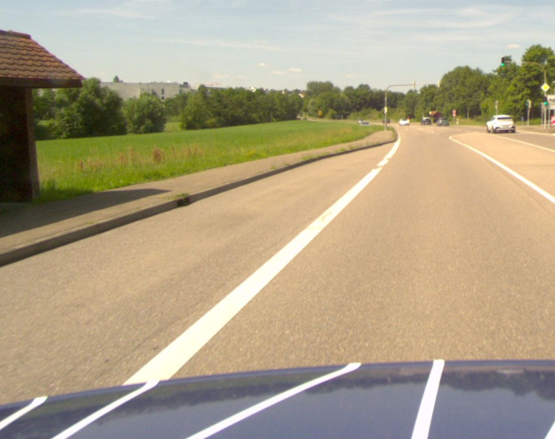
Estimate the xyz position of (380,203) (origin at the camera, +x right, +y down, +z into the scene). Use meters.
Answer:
(2.04, -0.25, 9.42)

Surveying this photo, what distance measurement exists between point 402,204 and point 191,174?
26.9 ft

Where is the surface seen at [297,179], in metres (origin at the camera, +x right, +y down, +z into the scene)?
(0.68, -1.12, 14.38)

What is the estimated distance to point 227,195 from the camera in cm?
1204

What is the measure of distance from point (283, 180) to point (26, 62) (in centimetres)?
647

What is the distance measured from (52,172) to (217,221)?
696cm

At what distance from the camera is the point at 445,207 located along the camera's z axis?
8396 millimetres

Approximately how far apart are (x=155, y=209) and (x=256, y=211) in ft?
5.75

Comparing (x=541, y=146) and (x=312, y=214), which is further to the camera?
(x=541, y=146)

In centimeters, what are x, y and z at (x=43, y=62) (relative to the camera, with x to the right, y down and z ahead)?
(-402, -295, 1025)

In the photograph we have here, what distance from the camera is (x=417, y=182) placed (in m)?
11.8

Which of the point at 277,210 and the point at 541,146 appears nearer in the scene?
the point at 277,210

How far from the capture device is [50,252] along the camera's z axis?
24.9ft

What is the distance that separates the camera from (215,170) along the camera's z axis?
17.0 metres

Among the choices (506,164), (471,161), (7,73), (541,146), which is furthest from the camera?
(541,146)

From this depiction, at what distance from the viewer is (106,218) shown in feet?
31.0

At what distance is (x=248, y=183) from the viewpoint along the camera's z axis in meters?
13.2

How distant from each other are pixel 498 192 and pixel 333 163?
9481mm

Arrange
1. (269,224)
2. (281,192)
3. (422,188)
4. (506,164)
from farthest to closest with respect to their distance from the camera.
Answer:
(506,164) > (281,192) > (422,188) > (269,224)

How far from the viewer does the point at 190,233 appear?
27.5ft

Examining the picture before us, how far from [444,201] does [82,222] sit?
604 cm

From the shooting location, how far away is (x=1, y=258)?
24.0 ft

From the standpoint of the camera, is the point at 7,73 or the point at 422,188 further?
the point at 422,188
